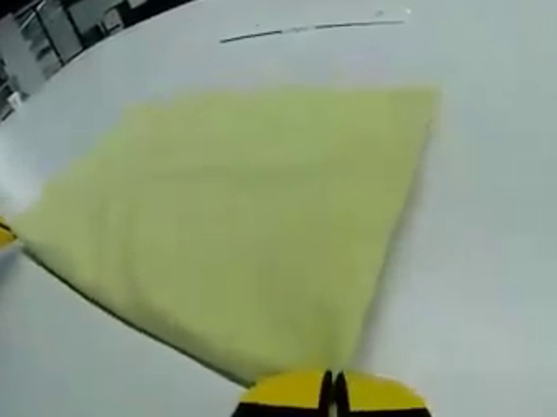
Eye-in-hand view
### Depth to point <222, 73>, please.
approx. 16 inches

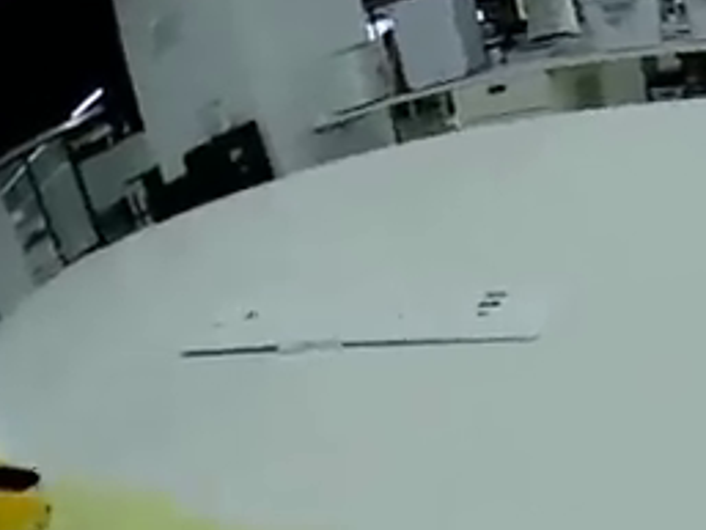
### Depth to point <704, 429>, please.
approx. 6 inches

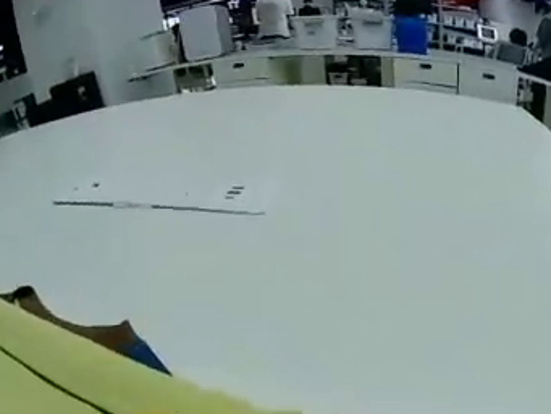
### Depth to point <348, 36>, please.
approx. 81 inches

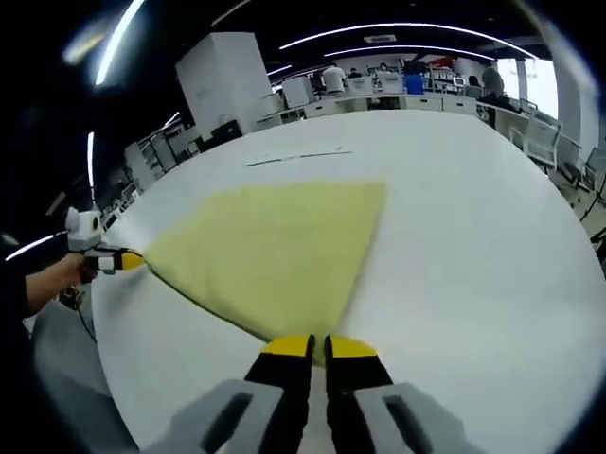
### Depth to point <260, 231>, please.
approx. 9 inches

